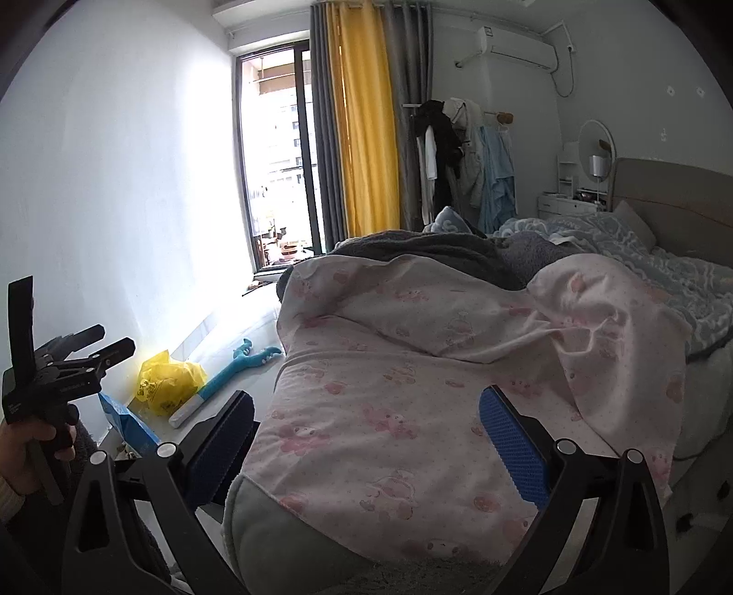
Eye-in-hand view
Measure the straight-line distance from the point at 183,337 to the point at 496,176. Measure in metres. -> Between the point at 183,337 and the point at 496,176, the distance is 2.305 m.
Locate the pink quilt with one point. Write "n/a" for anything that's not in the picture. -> 412,366
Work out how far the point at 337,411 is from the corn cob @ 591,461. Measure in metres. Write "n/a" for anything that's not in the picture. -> n/a
